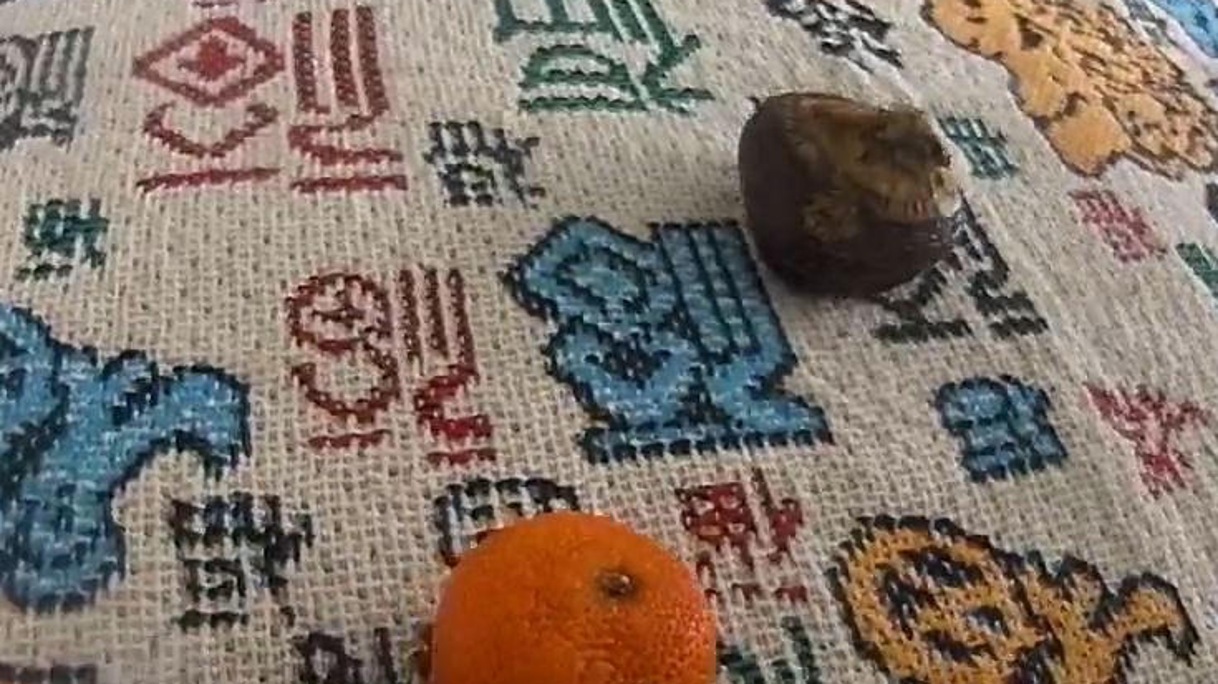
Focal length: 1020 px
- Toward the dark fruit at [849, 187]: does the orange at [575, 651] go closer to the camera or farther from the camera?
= farther
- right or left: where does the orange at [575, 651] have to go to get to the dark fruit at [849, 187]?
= right
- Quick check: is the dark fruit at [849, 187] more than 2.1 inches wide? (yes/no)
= No.
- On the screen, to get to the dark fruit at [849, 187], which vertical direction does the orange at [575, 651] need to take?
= up
